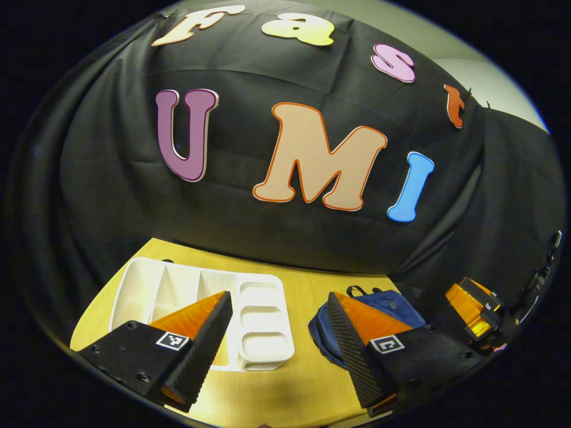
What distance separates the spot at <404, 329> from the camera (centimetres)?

around 7.1 centimetres

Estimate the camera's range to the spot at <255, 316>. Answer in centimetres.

around 28.1 centimetres

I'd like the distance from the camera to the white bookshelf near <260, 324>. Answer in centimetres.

around 26.3 centimetres

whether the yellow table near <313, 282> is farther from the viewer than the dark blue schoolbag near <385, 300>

yes

